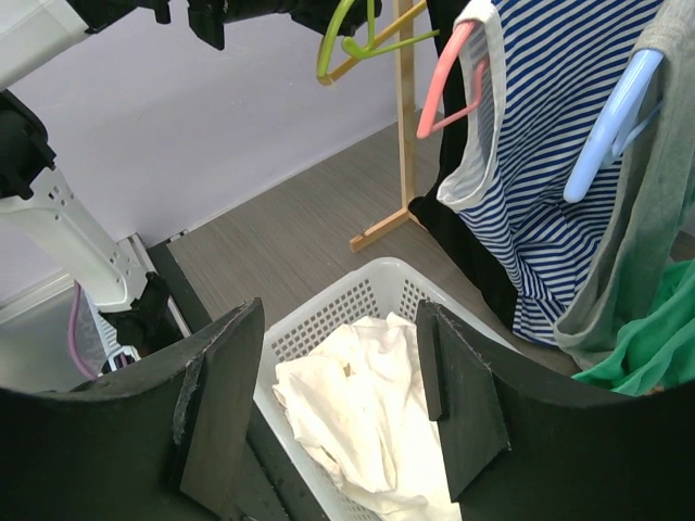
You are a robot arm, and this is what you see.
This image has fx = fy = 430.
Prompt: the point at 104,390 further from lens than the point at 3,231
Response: No

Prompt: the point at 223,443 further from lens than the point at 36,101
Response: No

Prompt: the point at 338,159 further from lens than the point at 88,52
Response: Yes

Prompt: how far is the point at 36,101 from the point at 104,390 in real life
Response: 79.1cm

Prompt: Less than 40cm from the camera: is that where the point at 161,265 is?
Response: No

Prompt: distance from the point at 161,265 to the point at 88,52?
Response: 37.3cm

